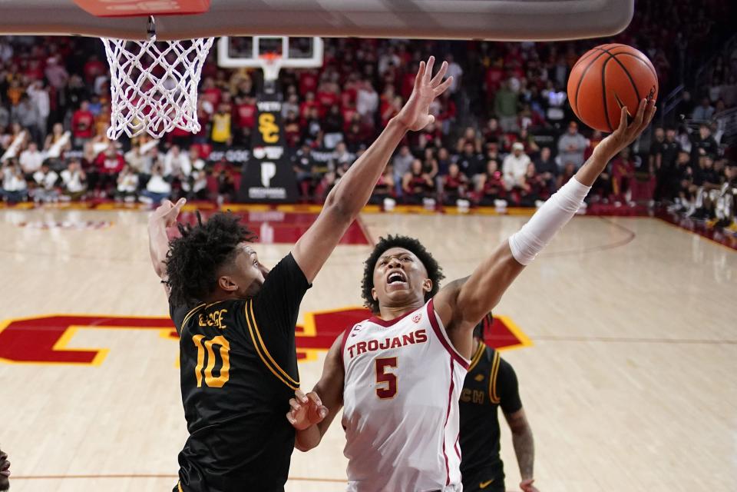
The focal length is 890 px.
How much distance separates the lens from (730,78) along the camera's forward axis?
18.6 metres

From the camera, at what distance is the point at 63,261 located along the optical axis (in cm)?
1099

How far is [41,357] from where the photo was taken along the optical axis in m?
7.20

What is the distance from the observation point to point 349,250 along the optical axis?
1212cm

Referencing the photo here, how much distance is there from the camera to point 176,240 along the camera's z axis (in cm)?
317

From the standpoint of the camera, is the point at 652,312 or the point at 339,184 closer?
the point at 339,184

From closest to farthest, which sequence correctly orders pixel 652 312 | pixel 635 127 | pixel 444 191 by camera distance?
1. pixel 635 127
2. pixel 652 312
3. pixel 444 191

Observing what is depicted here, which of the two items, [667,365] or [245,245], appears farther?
[667,365]

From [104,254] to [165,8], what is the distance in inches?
344

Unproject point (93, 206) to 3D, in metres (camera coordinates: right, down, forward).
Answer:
(-4.88, -0.70, 15.87)

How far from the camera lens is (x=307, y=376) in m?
6.93

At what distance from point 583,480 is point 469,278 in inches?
108

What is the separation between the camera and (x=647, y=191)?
1788 cm

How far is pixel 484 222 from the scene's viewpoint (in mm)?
14938

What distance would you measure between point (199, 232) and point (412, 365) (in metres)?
0.86

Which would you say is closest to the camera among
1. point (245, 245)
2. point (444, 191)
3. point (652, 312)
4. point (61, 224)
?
point (245, 245)

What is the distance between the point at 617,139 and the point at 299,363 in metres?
4.98

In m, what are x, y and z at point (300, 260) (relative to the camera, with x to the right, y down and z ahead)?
(-0.21, 0.05, 2.81)

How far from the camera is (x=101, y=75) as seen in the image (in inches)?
760

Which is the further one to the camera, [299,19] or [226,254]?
[299,19]

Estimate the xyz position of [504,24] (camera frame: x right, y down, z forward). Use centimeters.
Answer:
(56, -90, 366)

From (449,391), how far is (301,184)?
1425 cm

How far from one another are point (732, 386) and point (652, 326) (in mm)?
1751
